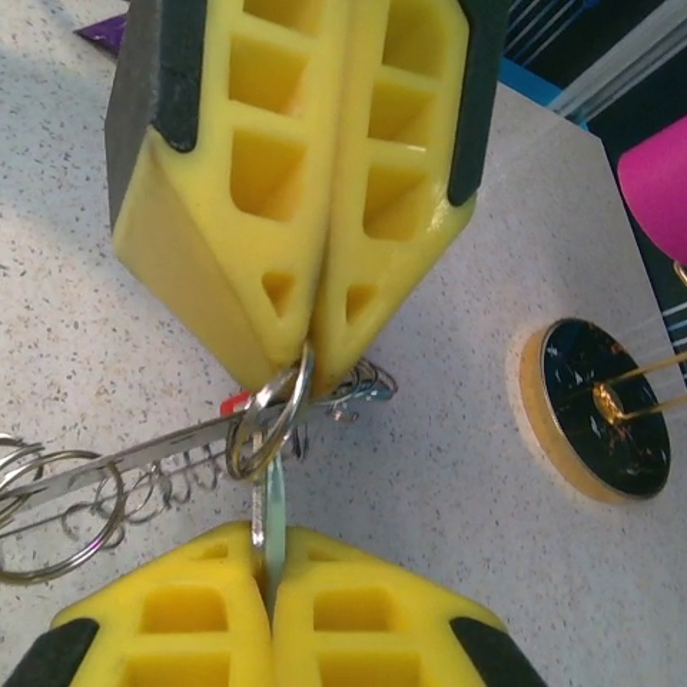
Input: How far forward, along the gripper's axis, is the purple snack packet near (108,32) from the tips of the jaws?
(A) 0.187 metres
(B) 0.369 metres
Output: B
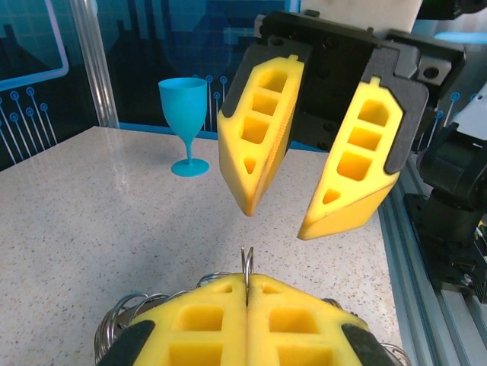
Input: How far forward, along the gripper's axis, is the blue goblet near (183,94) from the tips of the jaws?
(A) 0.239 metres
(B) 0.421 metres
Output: B
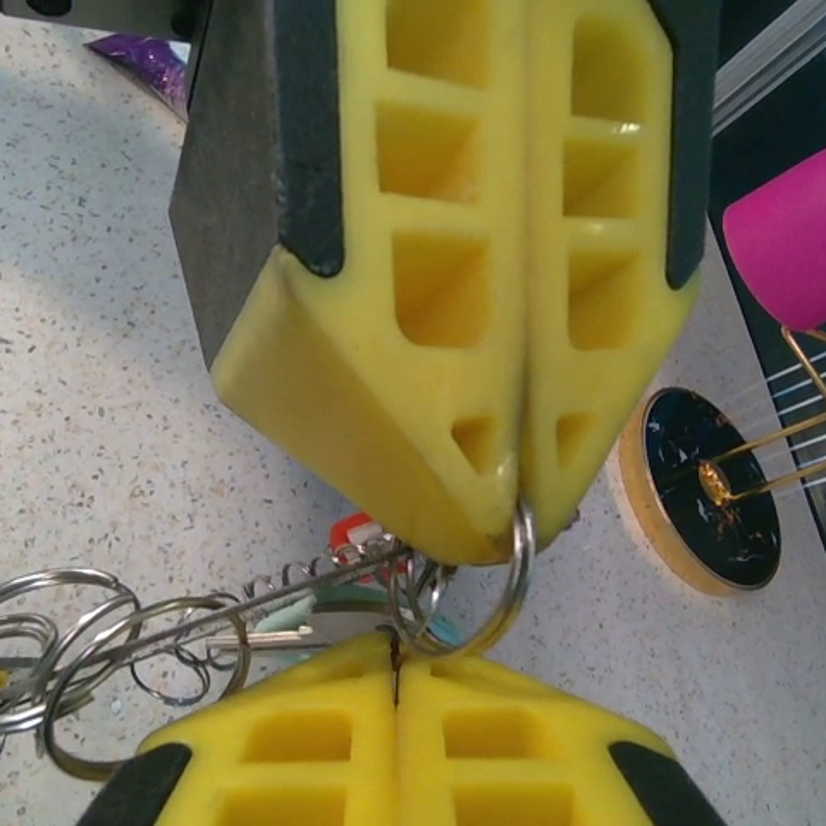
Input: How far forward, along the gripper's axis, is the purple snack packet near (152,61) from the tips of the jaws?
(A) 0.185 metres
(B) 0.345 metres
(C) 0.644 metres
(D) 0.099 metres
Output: B
